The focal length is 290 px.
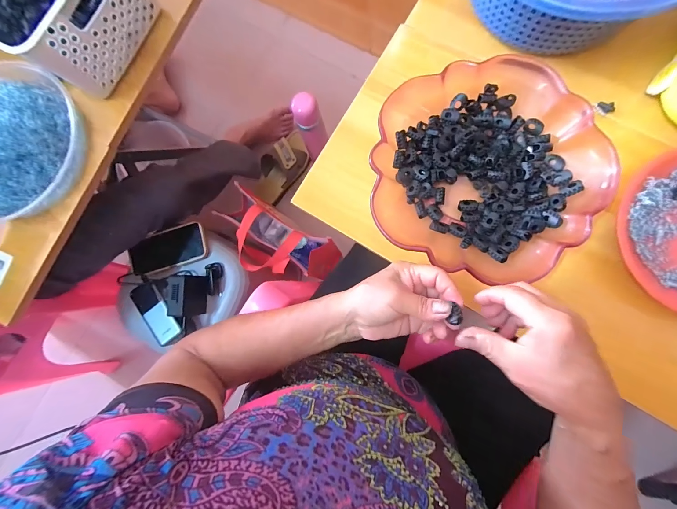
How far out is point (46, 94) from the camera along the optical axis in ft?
1.37

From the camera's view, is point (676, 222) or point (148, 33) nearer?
point (676, 222)

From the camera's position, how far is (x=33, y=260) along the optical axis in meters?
0.45

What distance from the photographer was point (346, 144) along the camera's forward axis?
16.22 inches

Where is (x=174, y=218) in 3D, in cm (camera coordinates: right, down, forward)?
(-39.3, -8.6, 70.5)

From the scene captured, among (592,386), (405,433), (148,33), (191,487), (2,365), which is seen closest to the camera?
(191,487)

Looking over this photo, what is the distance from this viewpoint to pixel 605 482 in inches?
8.52

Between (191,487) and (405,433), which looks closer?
(191,487)

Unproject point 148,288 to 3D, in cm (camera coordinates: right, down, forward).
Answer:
(-36.4, 6.5, 56.5)

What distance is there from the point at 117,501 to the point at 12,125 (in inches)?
18.53

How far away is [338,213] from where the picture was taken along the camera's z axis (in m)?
0.44

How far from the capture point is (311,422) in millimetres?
233

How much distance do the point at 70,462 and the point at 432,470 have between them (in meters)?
0.25

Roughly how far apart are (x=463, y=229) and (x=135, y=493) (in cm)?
36.8

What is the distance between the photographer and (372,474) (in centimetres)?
21.5

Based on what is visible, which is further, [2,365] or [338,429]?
[2,365]

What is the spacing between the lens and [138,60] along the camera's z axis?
0.44m

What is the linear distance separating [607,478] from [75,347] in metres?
1.25

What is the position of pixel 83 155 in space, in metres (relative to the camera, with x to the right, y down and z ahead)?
(-0.369, -0.143, 0.425)

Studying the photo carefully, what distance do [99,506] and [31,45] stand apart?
462 millimetres

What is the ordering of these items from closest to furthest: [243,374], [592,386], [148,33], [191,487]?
[191,487]
[592,386]
[243,374]
[148,33]

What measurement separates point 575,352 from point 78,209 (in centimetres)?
61.4

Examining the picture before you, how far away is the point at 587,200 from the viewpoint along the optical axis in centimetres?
32.6
